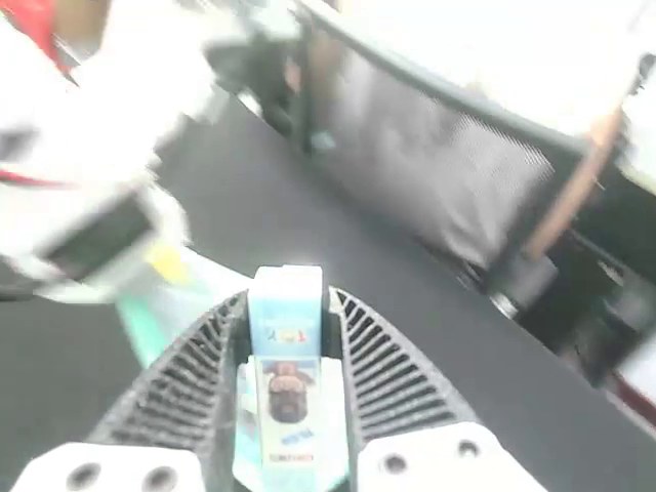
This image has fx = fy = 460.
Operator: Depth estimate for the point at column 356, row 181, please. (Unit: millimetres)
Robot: roughly 683 millimetres
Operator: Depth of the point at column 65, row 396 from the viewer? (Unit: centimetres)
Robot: roughly 27.6 centimetres
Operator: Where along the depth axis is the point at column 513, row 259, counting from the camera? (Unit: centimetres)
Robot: roughly 57.7 centimetres
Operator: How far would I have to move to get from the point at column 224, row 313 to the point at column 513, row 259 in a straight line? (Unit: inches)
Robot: roughly 20.4 inches
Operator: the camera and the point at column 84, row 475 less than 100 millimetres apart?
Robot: yep
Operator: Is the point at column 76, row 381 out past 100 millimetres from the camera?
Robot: yep
